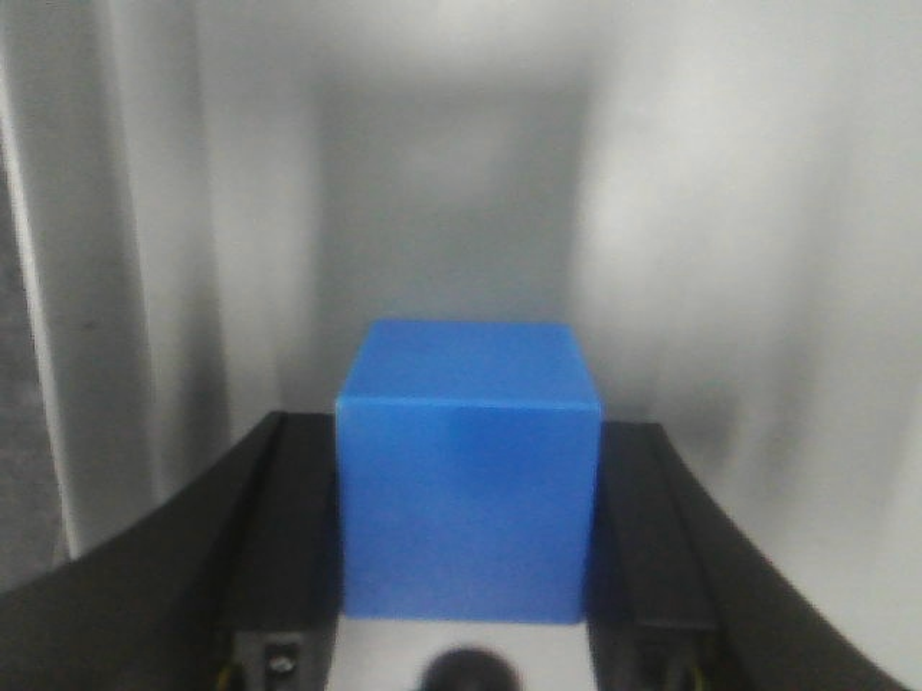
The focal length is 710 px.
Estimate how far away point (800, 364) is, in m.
0.130
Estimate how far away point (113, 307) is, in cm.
12.1
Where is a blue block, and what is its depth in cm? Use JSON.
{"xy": [468, 421], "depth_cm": 9.4}
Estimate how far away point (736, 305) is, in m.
0.126
